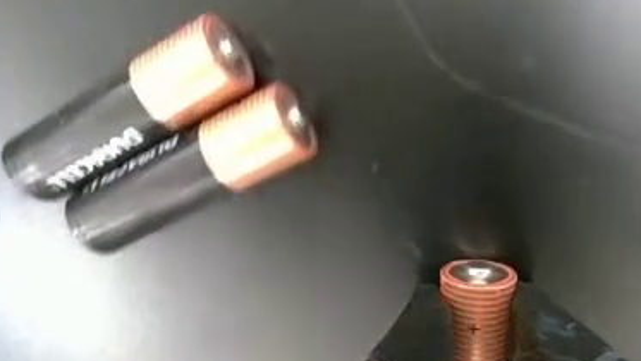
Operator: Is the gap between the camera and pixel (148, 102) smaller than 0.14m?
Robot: Yes.
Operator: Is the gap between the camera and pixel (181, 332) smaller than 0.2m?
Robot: Yes.
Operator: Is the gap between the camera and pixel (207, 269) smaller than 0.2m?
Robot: Yes.
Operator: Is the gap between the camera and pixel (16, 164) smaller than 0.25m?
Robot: Yes.
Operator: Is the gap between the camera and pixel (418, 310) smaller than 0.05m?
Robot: No.
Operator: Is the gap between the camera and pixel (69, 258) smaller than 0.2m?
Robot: Yes.
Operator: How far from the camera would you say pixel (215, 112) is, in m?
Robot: 0.097m.
